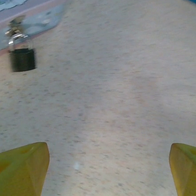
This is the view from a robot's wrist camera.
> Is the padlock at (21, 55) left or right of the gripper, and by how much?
Left by 11.2 centimetres.
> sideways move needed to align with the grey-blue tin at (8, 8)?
Left by 10.6 centimetres.
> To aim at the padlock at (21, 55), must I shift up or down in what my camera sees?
Up.
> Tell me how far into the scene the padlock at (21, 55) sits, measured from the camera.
22.0 centimetres.
